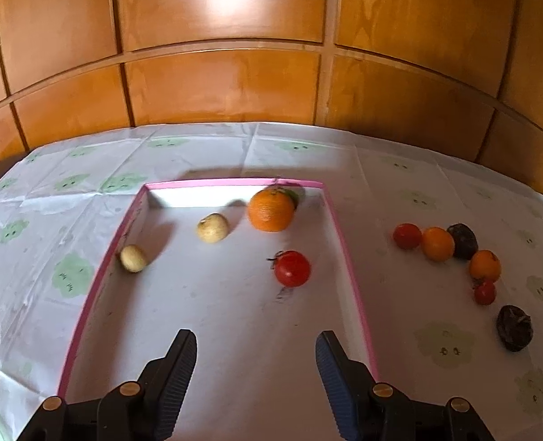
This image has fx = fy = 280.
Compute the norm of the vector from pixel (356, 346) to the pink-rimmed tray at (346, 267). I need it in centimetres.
6.0 cm
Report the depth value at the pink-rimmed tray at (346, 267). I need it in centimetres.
19.6 cm
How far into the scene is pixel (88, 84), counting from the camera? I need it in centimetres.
44.4 cm
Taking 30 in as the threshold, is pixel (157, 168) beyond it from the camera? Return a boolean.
false
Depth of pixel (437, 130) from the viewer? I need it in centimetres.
47.7 cm
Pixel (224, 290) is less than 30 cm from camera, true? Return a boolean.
true
